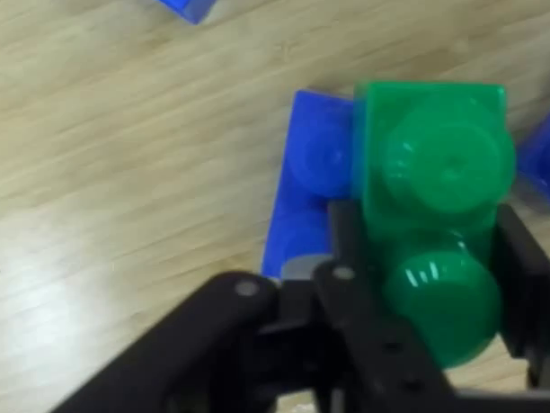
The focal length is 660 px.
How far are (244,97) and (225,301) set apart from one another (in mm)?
144

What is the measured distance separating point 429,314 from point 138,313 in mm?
159

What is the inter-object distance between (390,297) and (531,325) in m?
0.029

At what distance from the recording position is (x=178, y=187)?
0.849 ft

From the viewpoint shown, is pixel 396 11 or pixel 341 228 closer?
pixel 341 228

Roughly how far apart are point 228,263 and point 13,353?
0.099m

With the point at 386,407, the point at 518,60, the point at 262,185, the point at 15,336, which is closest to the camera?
the point at 386,407

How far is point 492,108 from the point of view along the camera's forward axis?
149mm

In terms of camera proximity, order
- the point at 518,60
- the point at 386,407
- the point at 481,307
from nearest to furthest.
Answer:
1. the point at 386,407
2. the point at 481,307
3. the point at 518,60

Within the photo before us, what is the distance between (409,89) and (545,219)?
119 millimetres

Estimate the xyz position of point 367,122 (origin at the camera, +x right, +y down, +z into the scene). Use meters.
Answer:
(0.022, -0.020, 0.154)

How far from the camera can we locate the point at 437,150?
14.0 centimetres

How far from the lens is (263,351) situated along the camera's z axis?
11.8 centimetres

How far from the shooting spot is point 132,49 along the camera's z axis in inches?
9.86

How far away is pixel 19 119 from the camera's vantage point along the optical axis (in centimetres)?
26.2

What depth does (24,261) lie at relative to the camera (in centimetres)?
27.3

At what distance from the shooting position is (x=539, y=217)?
0.796 feet

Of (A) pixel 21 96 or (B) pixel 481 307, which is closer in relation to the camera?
(B) pixel 481 307

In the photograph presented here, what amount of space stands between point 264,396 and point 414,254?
4.5cm

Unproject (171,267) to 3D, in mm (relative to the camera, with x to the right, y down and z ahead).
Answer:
(-41, 24, 266)

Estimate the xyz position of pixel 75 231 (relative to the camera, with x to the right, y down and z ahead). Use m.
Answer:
(-0.079, 0.010, 0.268)

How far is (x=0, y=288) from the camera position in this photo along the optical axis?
0.277 meters

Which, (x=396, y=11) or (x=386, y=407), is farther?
(x=396, y=11)
